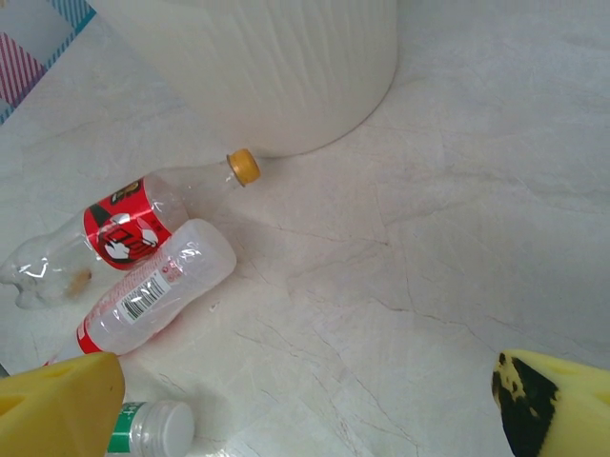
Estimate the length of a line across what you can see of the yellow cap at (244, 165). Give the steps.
True size ≈ 3.1 cm
Edges: (236, 151), (253, 181)
Size in pixels = √((253 - 236)² + (181 - 151)²) = 34 px
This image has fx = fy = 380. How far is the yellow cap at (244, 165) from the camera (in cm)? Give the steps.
Distance from the camera = focal length × true size / size in pixels = 380 × 3.1 / 34 = 34.6 cm
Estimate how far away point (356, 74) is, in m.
0.317
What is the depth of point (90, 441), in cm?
8.0
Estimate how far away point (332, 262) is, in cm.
31.2
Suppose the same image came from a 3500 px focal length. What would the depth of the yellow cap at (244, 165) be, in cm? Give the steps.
Distance from the camera = focal length × true size / size in pixels = 3500 × 3.1 / 34 = 319.1 cm
